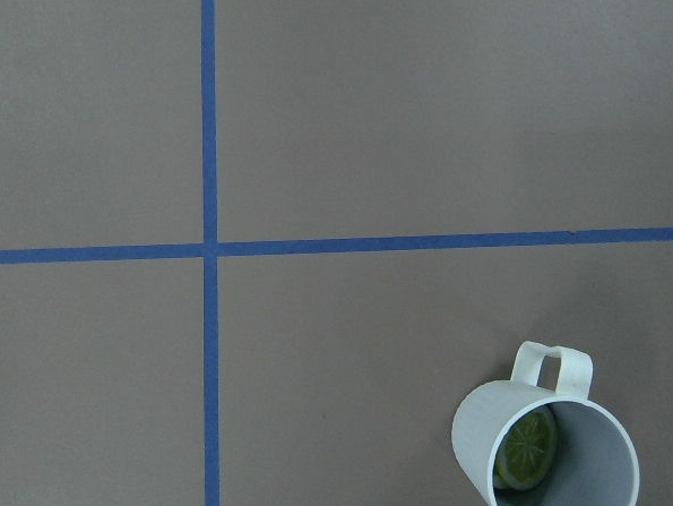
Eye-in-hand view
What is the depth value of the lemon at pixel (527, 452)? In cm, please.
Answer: Approximately 34.7 centimetres.
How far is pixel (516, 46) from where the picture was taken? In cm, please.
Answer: Approximately 40.0 centimetres.
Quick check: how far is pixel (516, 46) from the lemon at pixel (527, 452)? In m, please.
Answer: Approximately 0.295 metres.
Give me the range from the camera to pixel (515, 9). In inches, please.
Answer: Approximately 15.9 inches.
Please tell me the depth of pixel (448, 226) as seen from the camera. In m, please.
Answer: Approximately 0.384 metres.
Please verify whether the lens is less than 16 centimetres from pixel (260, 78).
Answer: No.
